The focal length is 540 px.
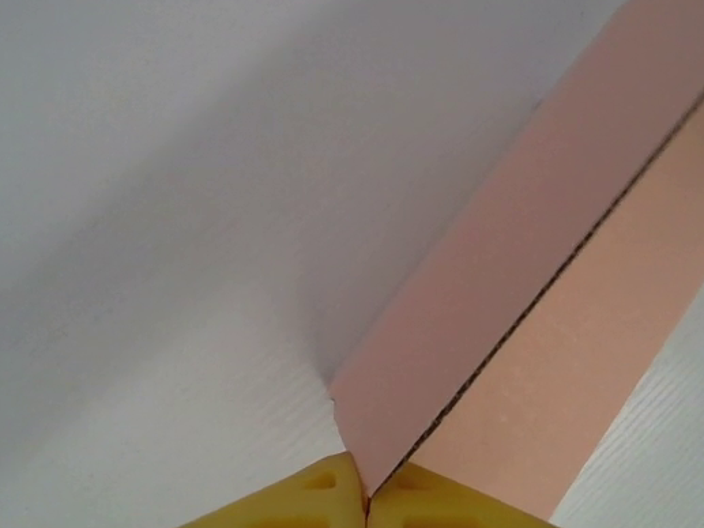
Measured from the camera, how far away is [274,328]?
0.210m

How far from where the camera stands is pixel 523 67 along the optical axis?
23.4 cm

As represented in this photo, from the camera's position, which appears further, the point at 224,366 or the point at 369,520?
the point at 224,366

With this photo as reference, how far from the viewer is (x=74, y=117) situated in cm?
20.8

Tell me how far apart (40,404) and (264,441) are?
0.086 m

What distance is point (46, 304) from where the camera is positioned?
200 mm

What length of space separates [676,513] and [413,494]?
0.686 feet

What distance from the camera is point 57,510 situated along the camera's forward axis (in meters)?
0.193

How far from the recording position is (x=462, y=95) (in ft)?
0.751

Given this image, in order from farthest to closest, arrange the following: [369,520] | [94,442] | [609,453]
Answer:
[609,453]
[94,442]
[369,520]

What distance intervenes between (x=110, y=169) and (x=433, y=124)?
131 mm

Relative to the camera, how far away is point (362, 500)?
0.073 metres

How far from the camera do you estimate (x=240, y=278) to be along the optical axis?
210 millimetres

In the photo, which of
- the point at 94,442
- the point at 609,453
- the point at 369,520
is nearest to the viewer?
the point at 369,520

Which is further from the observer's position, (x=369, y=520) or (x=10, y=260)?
(x=10, y=260)

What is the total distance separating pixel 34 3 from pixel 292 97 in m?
0.106

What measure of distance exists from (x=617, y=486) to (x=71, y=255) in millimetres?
240

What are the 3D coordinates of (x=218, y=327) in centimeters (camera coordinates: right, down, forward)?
(-5.2, 2.5, 20.7)

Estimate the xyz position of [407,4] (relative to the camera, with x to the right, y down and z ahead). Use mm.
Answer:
(24, -109, 230)

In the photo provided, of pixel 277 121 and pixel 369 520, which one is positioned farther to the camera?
pixel 277 121

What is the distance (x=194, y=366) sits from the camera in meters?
0.204

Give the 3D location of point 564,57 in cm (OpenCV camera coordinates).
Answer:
(9.3, -9.0, 23.7)

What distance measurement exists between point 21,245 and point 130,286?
0.044 meters
